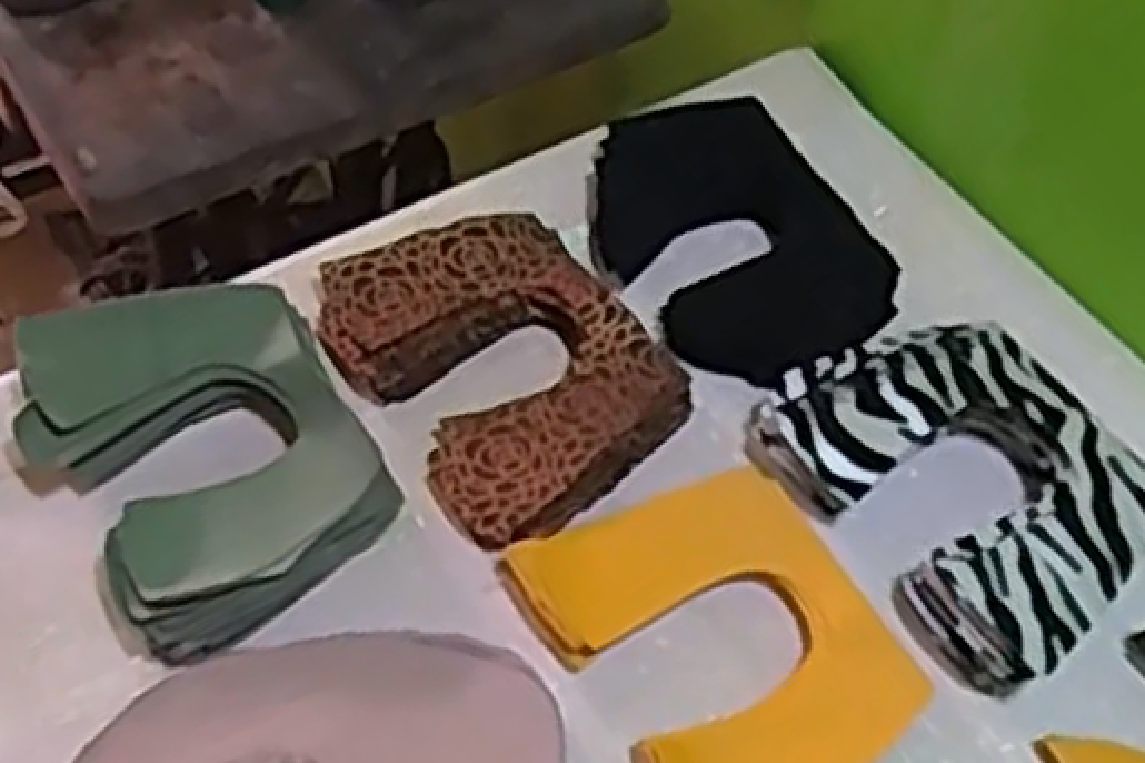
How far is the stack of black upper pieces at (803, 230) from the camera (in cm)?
77.6
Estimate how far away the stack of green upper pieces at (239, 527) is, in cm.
67.1
